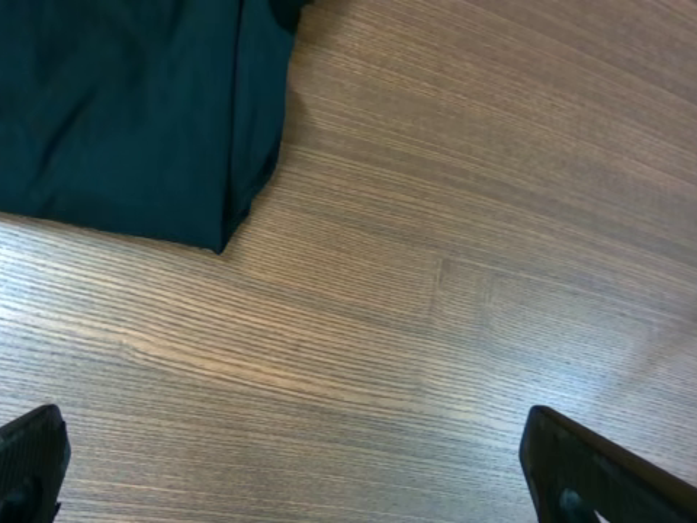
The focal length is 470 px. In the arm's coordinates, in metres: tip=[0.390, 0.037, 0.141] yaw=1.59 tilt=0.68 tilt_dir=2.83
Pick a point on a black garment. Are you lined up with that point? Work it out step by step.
Black garment: pixel (76, 111)
Spot straight below the gripper: (219, 381)
Gap right in the image ≈ -0.072 m
Gap up in the image ≈ 0.118 m
Image right, in the arm's axes = (cos(yaw), sin(yaw)) = (cos(1.59), sin(1.59)) = (-0.019, 1.000)
Image up, in the arm's axes = (-sin(yaw), cos(yaw)) = (-1.000, -0.019)
Move = gap right · image right + gap up · image up = -0.072 · (-0.019, 1.000) + 0.118 · (-1.000, -0.019) = (-0.117, -0.074) m
New position = tip + move = (0.390, 0.037) + (-0.117, -0.074) = (0.273, -0.037) m
Distance to move = √((-0.117)² + (-0.074)²) = 0.138 m
Lined up (within 0.02 m)? 0.138 ≥ 0.02, so no
